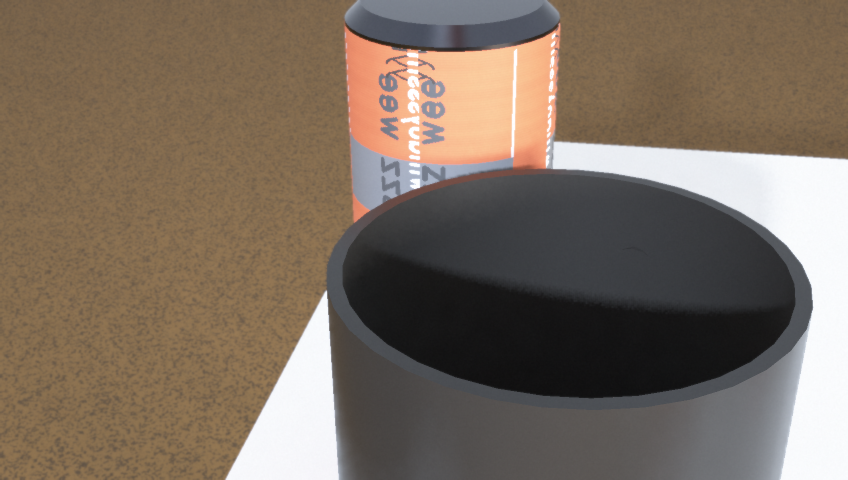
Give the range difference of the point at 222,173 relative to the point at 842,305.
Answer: 86.5 cm
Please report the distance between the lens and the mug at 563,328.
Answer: 25.7 cm
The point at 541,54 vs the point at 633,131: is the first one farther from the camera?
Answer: nope
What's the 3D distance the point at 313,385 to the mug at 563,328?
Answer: 11.5 cm
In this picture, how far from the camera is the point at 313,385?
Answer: 34.4 cm
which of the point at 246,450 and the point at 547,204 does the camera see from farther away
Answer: the point at 246,450
